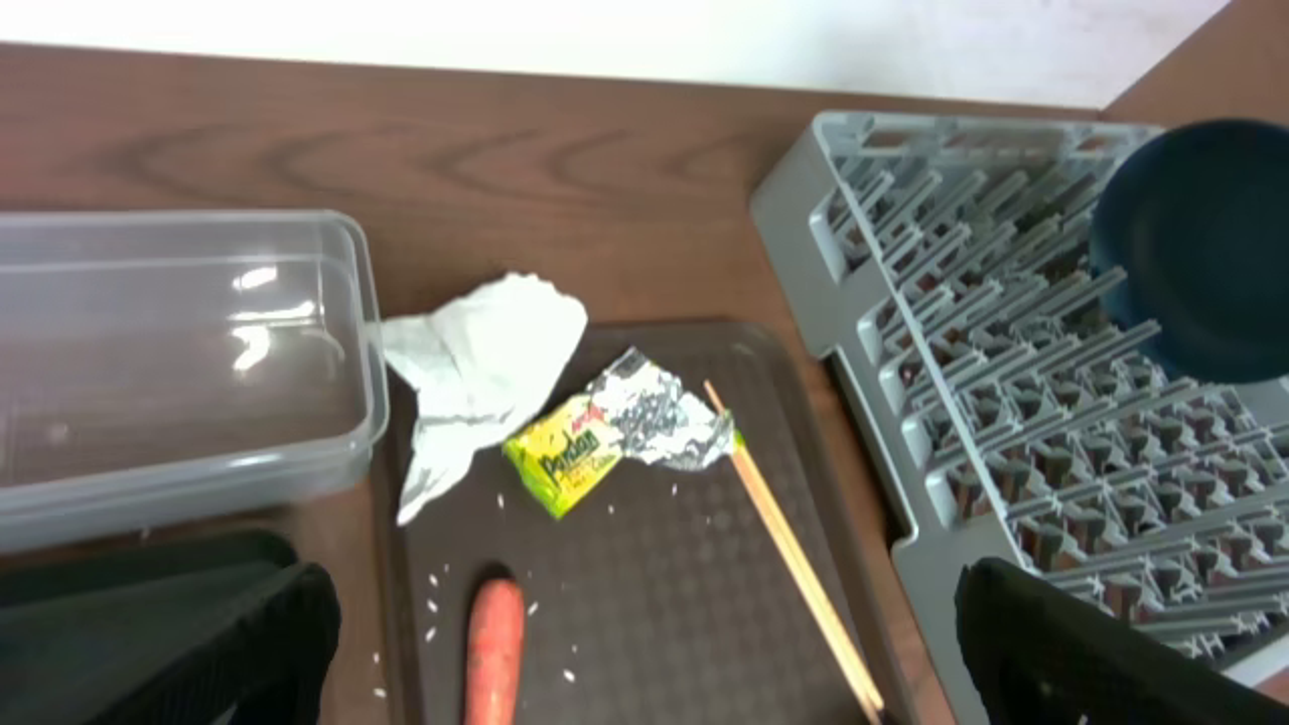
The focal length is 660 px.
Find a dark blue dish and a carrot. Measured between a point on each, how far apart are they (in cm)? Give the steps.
Dark blue dish: at (1193, 210), depth ≈ 51.9 cm
Carrot: at (494, 651), depth ≈ 34.0 cm
Difference in the image plane ≈ 58.5 cm
Depth difference = 51.9 − 34.0 = 17.9 cm
Total distance = √(difference in the image plane² + depth difference²) = √(58.5² + 17.9²) = 61.2 cm
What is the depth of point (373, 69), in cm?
51.6
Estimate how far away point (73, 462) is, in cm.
33.5
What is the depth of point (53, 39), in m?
0.44
